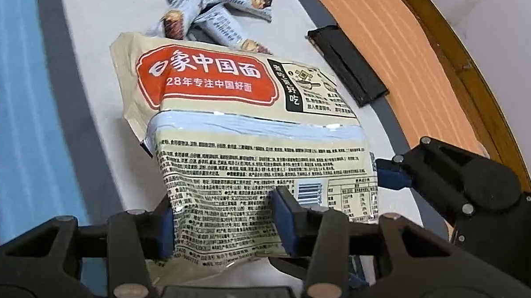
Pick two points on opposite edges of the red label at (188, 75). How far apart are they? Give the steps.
True size ≈ 7.1 cm
Edge pixels: (137, 77), (268, 72)
Size in the image = √((268 - 137)² + (77 - 72)²) = 131 px
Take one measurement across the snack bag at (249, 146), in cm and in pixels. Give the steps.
True size ≈ 11.2 cm
Edge pixels: (231, 51), (270, 255)
Size in the image = √((270 - 231)² + (255 - 51)²) = 208 px
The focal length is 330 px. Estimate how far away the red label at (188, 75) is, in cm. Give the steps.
Depth = focal length × true size / size in the image = 330 × 7.1 / 131 = 17.9 cm
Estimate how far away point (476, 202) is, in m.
0.145
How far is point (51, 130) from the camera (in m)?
0.272
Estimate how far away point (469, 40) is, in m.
1.261
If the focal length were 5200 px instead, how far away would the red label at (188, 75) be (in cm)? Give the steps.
Depth = focal length × true size / size in the image = 5200 × 7.1 / 131 = 281.8 cm
